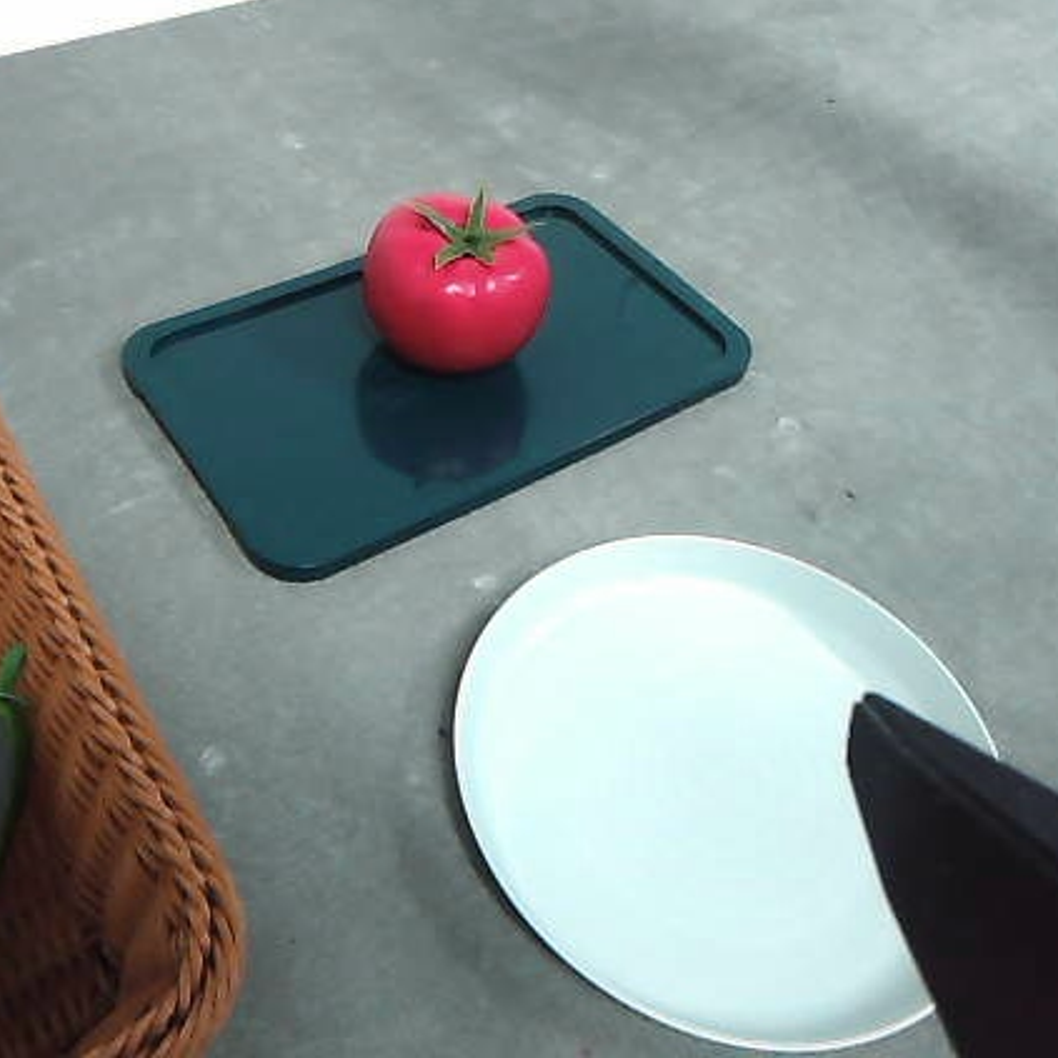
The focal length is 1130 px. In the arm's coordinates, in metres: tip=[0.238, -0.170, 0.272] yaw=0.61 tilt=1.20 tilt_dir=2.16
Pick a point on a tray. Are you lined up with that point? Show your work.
Tray: at (268, 433)
Where the gripper would land if lowered vertically: below the picture
Error right in the picture ~ -0.064 m
Error up in the picture ~ 0.301 m
Picture right, in the arm's axes = (cos(yaw), sin(yaw)) = (cos(0.61), sin(0.61)) = (0.820, 0.573)
Picture up, in the arm's axes = (-sin(yaw), cos(yaw)) = (-0.573, 0.820)
Move = error right * picture right + error up * picture up = -0.064 * (0.820, 0.573) + 0.301 * (-0.573, 0.820) = (-0.225, 0.210) m
Target = tip + move = (0.238, -0.170) + (-0.225, 0.210) = (0.013, 0.040) m
Distance to move = sqrt((-0.225)**2 + 0.210**2) = 0.308 m
Lined up (within 0.02 m)? 0.308 >= 0.02, so no
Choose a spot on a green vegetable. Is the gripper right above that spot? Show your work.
Green vegetable: at (11, 671)
Where the gripper would land if lowered vertically: below the picture
Error right in the picture ~ -0.128 m
Error up in the picture ~ 0.153 m
Picture right, in the arm's axes = (cos(yaw), sin(yaw)) = (cos(0.61), sin(0.61)) = (0.820, 0.573)
Picture up, in the arm's axes = (-sin(yaw), cos(yaw)) = (-0.573, 0.820)
Move = error right * picture right + error up * picture up = -0.128 * (0.820, 0.573) + 0.153 * (-0.573, 0.820) = (-0.193, 0.052) m
Target = tip + move = (0.238, -0.170) + (-0.193, 0.052) = (0.045, -0.118) m
Distance to move = sqrt((-0.193)**2 + 0.052**2) = 0.200 m
Lined up (within 0.02 m)? 0.200 >= 0.02, so no
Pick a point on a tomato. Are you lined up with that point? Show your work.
Tomato: at (458, 283)
Where the gripper would land if lowered vertically: below the picture
Error right in the picture ~ 0.017 m
Error up in the picture ~ 0.336 m
Picture right, in the arm's axes = (cos(yaw), sin(yaw)) = (cos(0.61), sin(0.61)) = (0.820, 0.573)
Picture up, in the arm's axes = (-sin(yaw), cos(yaw)) = (-0.573, 0.820)
Move = error right * picture right + error up * picture up = 0.017 * (0.820, 0.573) + 0.336 * (-0.573, 0.820) = (-0.179, 0.285) m
Target = tip + move = (0.238, -0.170) + (-0.179, 0.285) = (0.059, 0.115) m
Distance to move = sqrt((-0.179)**2 + 0.285**2) = 0.337 m
Lined up (within 0.02 m)? 0.337 >= 0.02, so no
